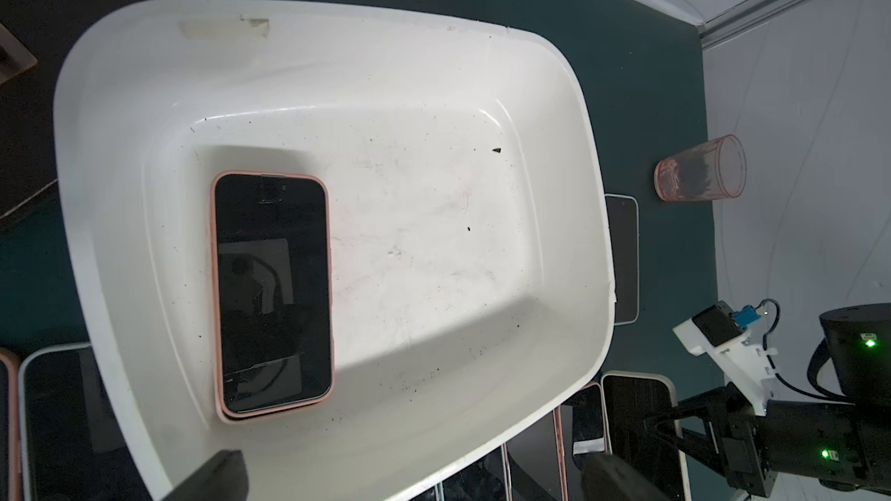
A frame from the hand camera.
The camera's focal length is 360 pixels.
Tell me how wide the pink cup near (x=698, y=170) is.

65 millimeters.

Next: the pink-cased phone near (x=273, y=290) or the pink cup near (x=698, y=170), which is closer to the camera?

The pink-cased phone.

